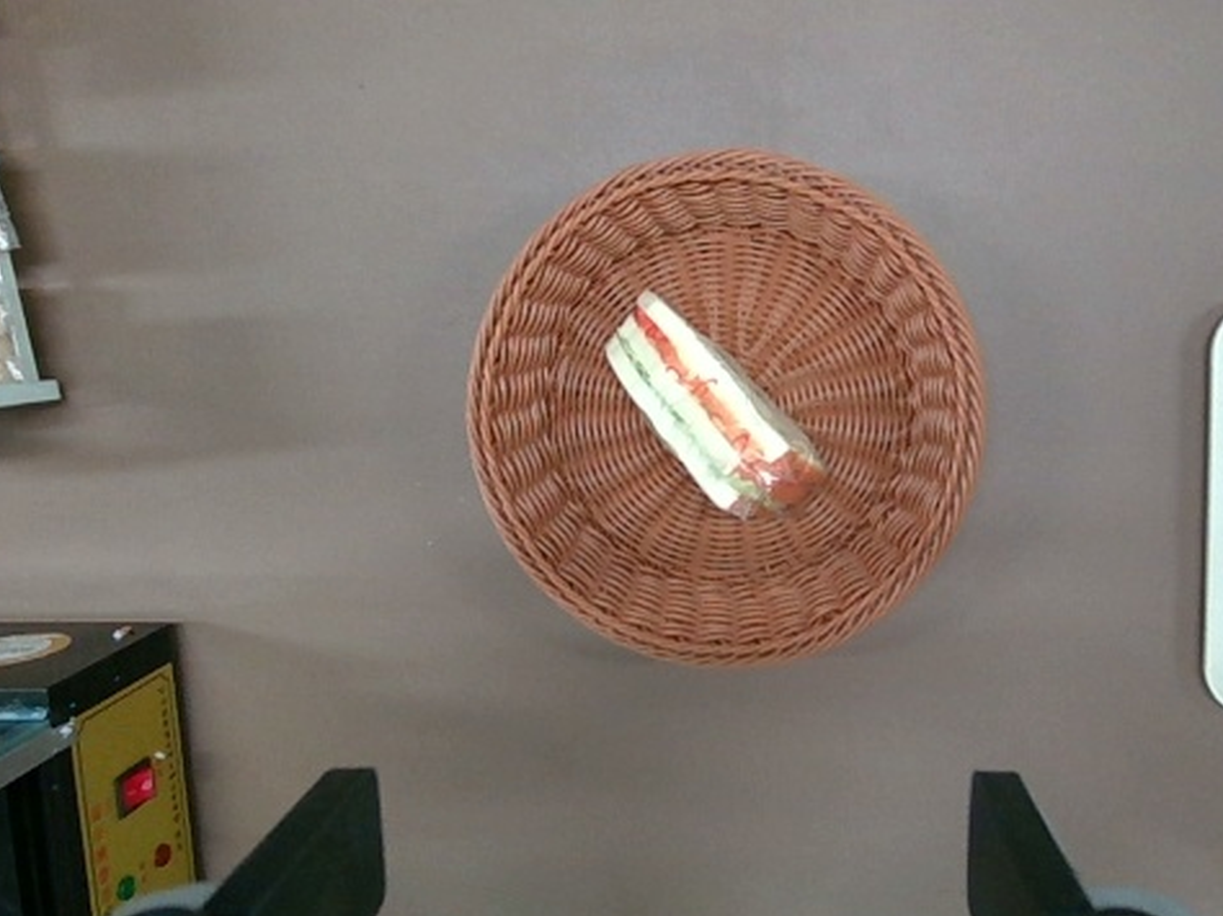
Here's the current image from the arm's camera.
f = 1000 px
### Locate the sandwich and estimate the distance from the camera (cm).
x=713, y=403, 51.6 cm

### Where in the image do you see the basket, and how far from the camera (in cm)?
x=545, y=501, 60.6 cm

